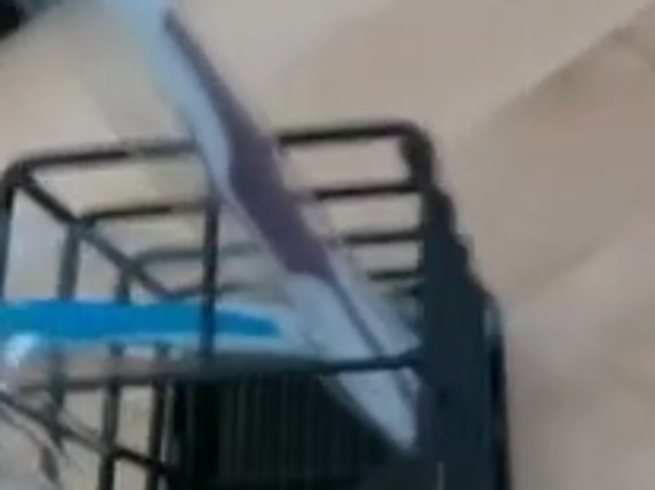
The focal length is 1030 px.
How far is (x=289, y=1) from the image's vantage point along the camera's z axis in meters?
0.30

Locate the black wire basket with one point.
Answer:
(207, 412)

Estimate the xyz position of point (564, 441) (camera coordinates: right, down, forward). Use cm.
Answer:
(5.7, 4.7, 23.7)

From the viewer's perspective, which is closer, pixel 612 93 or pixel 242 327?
pixel 242 327

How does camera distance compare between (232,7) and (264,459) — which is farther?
(232,7)

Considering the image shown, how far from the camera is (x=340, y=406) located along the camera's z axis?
24.1cm

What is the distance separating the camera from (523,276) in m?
0.26

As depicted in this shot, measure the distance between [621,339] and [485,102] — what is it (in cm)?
7.6

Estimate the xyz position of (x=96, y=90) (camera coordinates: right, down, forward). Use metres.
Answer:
(-0.064, -0.044, 0.309)

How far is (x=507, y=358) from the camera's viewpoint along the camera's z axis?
24.8cm

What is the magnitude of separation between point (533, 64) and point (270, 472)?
129 mm

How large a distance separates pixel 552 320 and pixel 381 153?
0.217 feet

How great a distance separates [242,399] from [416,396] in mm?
64

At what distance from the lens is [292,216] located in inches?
6.42

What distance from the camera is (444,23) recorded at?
0.29 meters

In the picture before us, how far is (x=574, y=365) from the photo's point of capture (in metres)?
0.24

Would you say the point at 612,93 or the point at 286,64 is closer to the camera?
the point at 612,93

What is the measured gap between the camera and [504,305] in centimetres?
25.4
